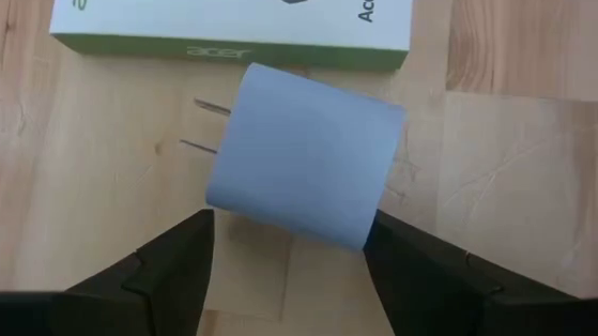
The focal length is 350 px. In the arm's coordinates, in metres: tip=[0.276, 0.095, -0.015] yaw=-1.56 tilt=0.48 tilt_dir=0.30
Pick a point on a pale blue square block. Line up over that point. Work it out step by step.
Pale blue square block: at (304, 171)
Where the gripper would land: (290, 220)
Error right in the image ~ 0.004 m
Error up in the image ~ 0.014 m
Image right, in the arm's axes = (cos(yaw), sin(yaw)) = (cos(-1.56), sin(-1.56)) = (0.011, -1.000)
Image up, in the arm's axes = (-sin(yaw), cos(yaw)) = (1.000, 0.011)
Move = error right * image right + error up * image up = 0.004 * (0.011, -1.000) + 0.014 * (1.000, 0.011) = (0.014, -0.004) m
New position = tip + move = (0.276, 0.095) + (0.014, -0.004) = (0.290, 0.091) m
Length of the move = sqrt(0.014**2 + (-0.004)**2) = 0.015 m
Lined up before the move (within 0.02 m)? 0.015 < 0.02, so yes
